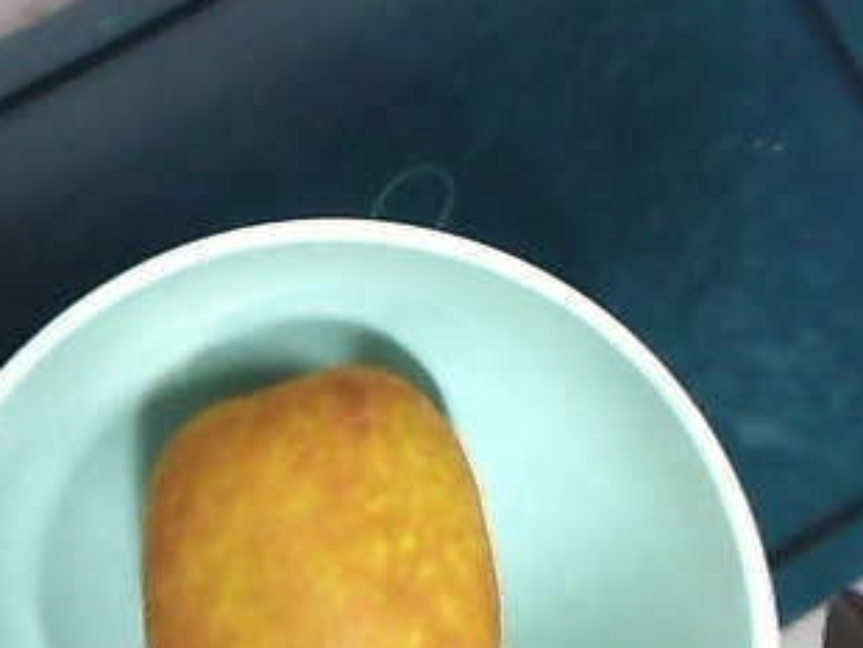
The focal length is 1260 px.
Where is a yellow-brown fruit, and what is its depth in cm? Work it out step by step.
Location: (318, 593)
Edges: (143, 615), (495, 587)
Span in pixels = sqrt((495 - 143)^2 + (615 - 587)^2) = 353 px
Real span: about 5.6 cm
Depth = focal length * real span / span in pixels = 1260 * 5.6 / 353 = 20.0 cm
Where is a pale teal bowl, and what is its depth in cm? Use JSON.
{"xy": [655, 577], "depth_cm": 19.5}
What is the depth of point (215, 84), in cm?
23.9
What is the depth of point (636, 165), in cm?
24.2
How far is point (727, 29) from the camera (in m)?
0.245
